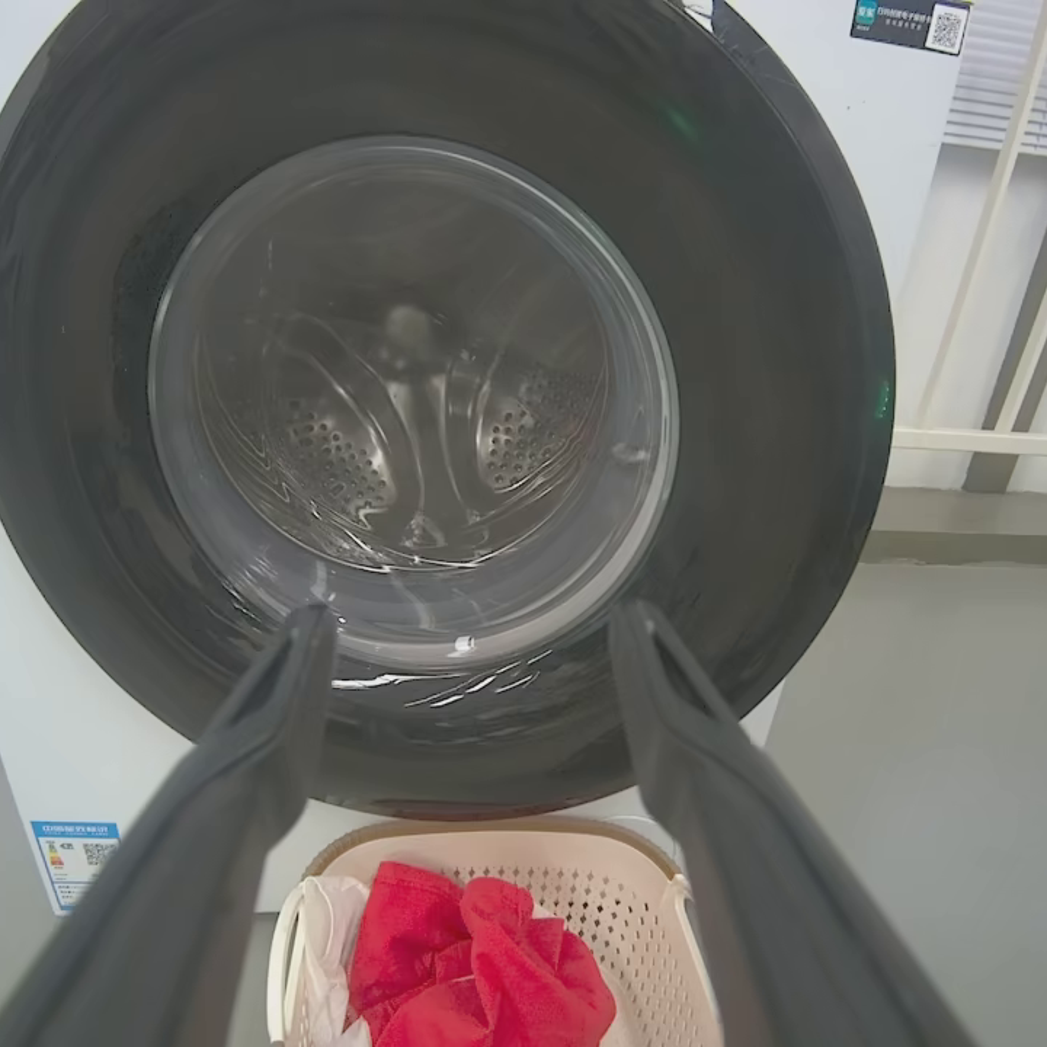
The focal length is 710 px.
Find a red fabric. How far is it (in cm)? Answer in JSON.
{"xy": [474, 976], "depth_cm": 46.5}
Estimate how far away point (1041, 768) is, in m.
0.860
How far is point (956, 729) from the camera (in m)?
0.927
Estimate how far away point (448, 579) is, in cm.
52.8
